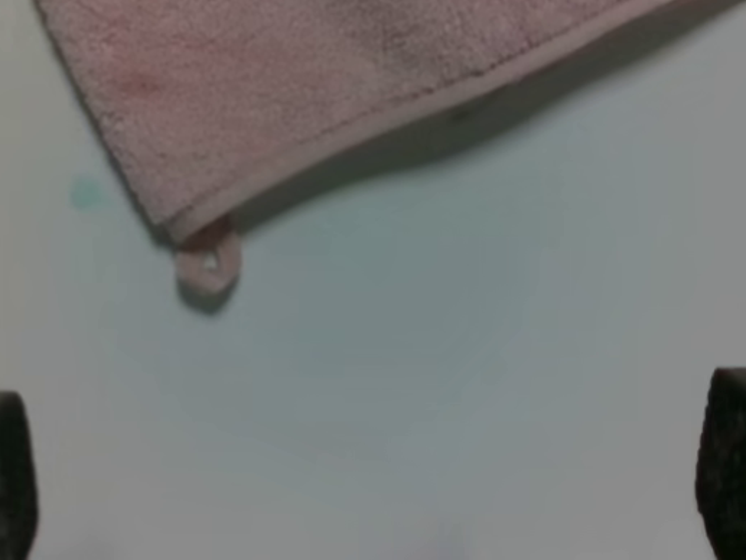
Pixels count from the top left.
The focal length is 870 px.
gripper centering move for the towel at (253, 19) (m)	left: 0.028; up: 0.034
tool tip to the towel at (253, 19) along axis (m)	0.137
